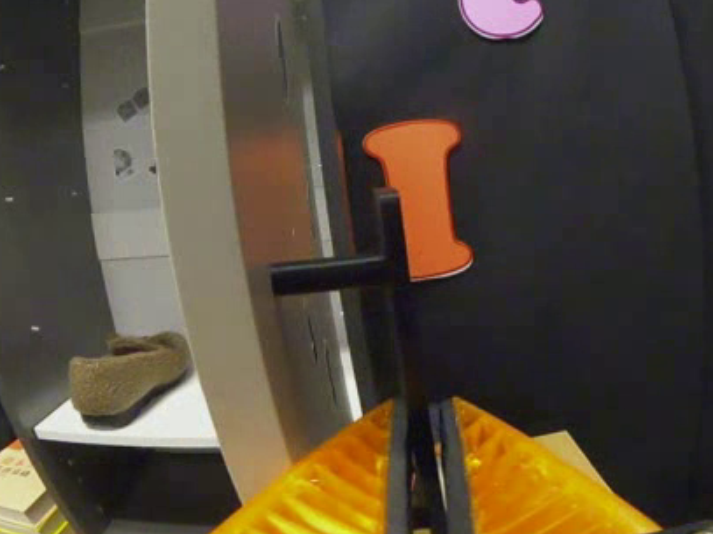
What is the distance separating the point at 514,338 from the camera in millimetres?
877

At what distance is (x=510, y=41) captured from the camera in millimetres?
804

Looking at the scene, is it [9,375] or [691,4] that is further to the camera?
[691,4]

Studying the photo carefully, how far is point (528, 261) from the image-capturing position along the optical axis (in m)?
0.85

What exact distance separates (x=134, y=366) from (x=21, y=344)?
0.12 m

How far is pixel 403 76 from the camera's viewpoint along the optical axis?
32.37 inches

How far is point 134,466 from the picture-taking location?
72.6 centimetres

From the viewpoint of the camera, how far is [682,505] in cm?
91.8

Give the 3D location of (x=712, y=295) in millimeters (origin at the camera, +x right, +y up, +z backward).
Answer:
(607, -82, -861)

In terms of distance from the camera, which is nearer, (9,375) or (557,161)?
(9,375)

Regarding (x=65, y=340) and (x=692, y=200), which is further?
(x=692, y=200)

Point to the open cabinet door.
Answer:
(219, 91)

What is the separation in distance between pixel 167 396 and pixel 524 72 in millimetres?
722

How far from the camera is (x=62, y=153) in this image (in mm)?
640

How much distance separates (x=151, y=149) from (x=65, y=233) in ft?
0.57

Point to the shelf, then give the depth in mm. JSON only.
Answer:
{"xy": [148, 422], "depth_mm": 528}

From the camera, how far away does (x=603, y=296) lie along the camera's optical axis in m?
0.86

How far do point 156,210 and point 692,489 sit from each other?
111.1 centimetres

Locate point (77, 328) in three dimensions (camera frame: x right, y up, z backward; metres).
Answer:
(-0.341, -0.099, -0.648)

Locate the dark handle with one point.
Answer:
(386, 272)
